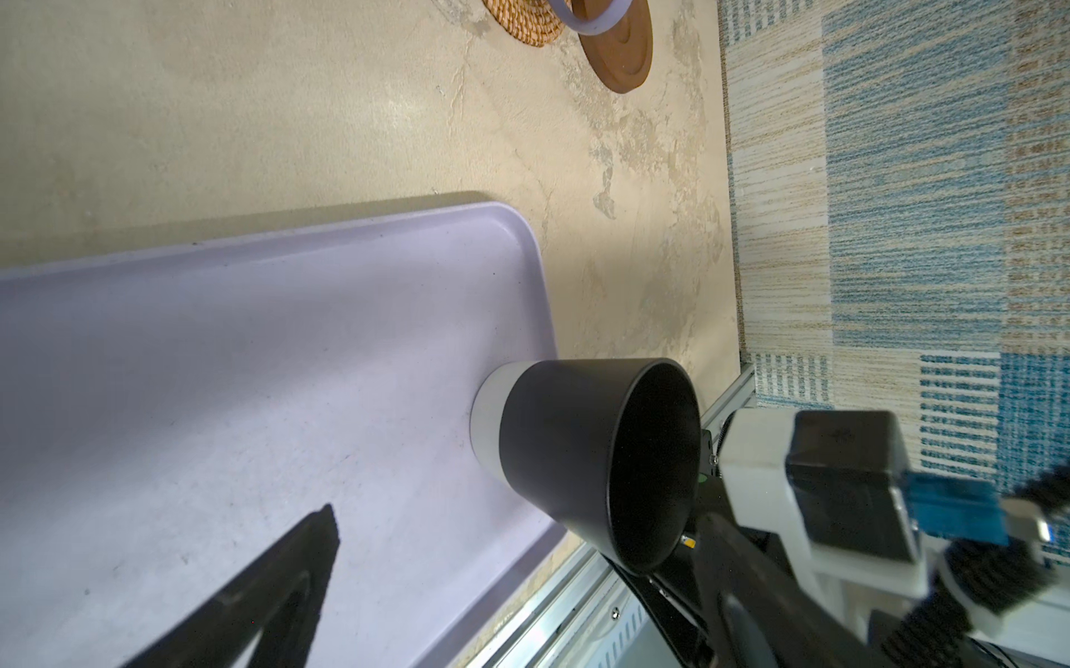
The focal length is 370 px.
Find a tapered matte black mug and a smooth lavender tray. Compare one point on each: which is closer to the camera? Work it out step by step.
Tapered matte black mug: at (555, 452), depth ≈ 16.8 cm
Smooth lavender tray: at (232, 346), depth ≈ 14.6 cm
Comparison: 14.6 < 16.8
Answer: smooth lavender tray
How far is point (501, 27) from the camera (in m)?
0.241
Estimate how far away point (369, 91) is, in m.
0.184
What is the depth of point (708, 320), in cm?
48.0
